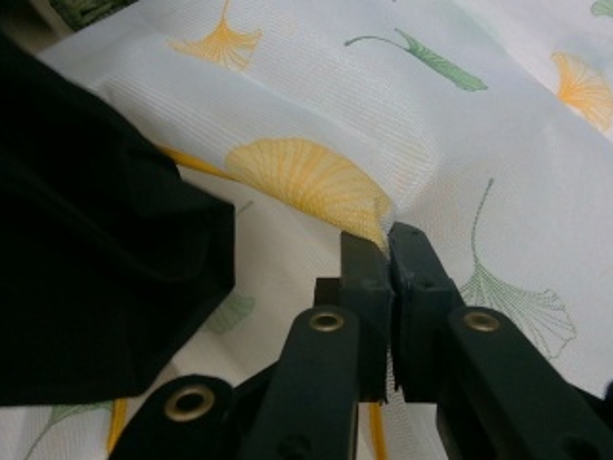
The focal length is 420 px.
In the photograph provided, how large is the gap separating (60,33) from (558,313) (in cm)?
28.7

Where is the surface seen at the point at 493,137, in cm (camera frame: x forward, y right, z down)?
(21.1, 9.8, -4.9)

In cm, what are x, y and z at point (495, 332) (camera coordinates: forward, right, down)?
(6.5, 3.1, 1.7)

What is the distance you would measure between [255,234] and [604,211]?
6.74 inches

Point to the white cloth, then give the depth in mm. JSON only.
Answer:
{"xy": [531, 173], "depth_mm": 203}

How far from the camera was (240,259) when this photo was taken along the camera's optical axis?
0.572 feet

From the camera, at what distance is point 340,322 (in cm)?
7.1

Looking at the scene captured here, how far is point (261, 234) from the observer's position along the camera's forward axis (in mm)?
175

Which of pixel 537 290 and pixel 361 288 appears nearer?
pixel 361 288

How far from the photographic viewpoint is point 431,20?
9.58 inches

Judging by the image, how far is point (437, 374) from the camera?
2.99 inches

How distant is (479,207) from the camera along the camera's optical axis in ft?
0.64

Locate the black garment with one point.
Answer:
[41,240]

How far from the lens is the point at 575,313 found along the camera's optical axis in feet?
0.58

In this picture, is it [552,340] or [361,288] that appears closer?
[361,288]

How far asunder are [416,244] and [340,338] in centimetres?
3.7

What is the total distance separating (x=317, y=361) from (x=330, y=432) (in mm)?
13

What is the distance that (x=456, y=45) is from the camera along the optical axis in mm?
236

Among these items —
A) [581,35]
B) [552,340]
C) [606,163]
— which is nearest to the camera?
[552,340]
